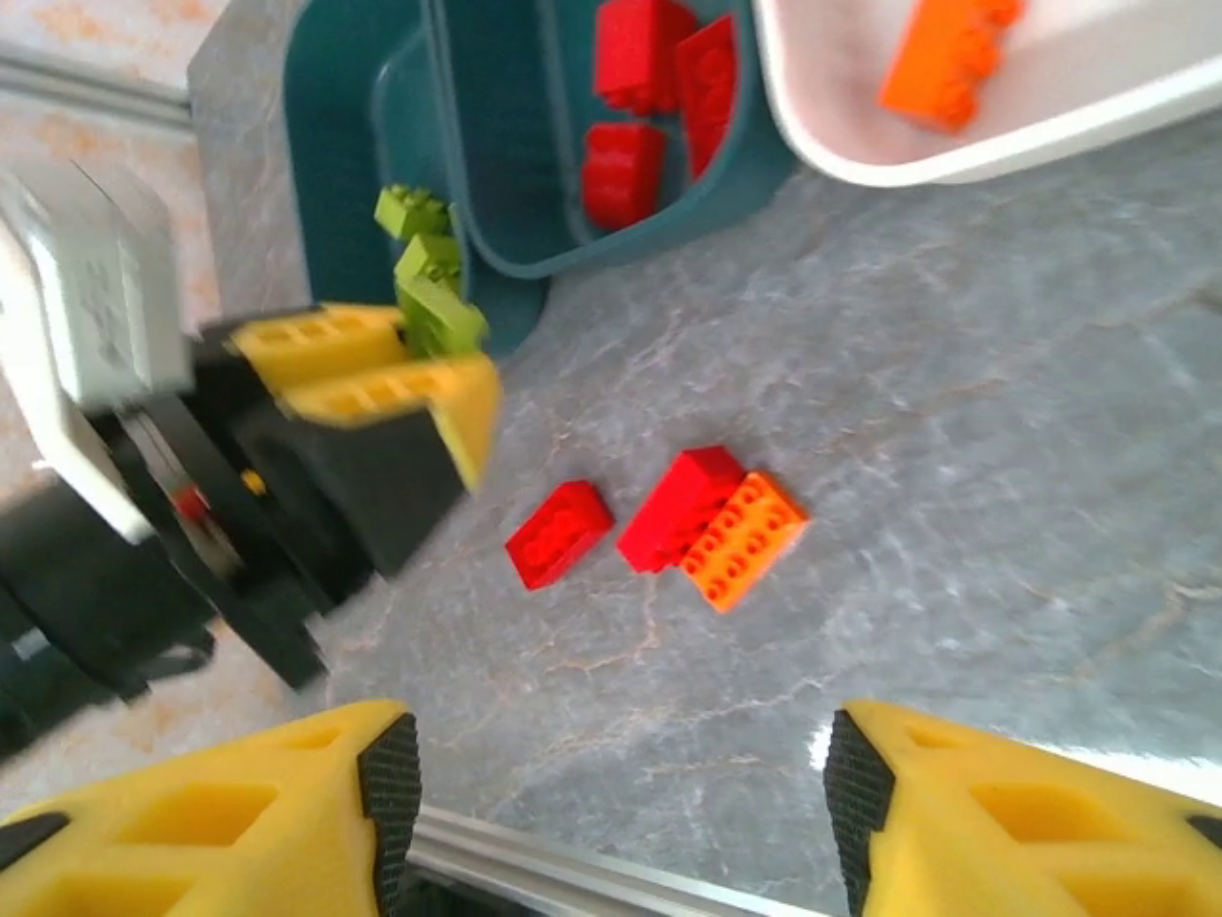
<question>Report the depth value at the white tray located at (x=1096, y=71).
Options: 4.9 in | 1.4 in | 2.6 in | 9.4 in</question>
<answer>9.4 in</answer>
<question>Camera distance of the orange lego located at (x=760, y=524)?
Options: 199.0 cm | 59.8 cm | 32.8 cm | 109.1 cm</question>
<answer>32.8 cm</answer>
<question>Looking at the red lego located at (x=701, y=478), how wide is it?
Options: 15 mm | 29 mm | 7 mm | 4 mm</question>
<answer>29 mm</answer>
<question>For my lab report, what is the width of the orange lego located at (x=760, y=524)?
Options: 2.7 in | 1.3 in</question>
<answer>1.3 in</answer>
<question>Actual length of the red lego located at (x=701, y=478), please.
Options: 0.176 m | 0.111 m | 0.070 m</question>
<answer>0.070 m</answer>
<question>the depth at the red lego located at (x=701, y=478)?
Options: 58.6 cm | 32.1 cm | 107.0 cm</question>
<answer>32.1 cm</answer>
